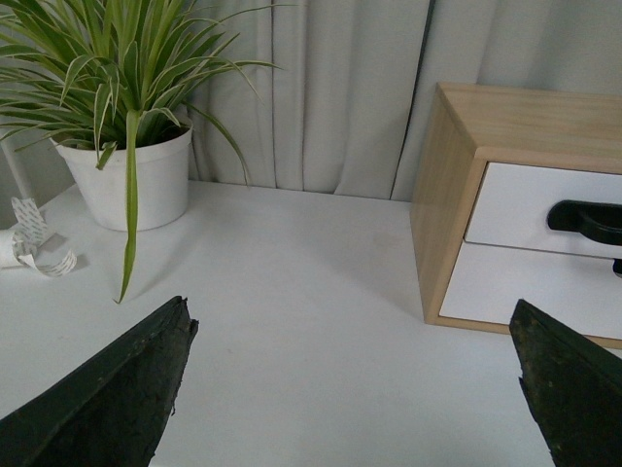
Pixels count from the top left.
- Please report the distance between the lens and the black handle located at x=597, y=221.
- Roughly 31.9 cm
- depth from camera for the drawer located at x=517, y=198
- Roughly 33.7 cm
- How far should the hand move laterally to line up with the black handle located at x=597, y=221?
- Right 22.9 cm
- Is the drawer located at x=517, y=198 rightward of where the gripper currently is? Return a boolean.
- True
